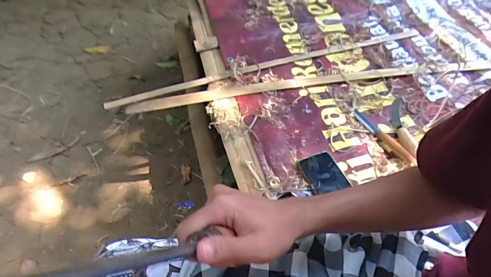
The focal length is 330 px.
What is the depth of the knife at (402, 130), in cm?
74.1
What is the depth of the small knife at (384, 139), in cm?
72.8
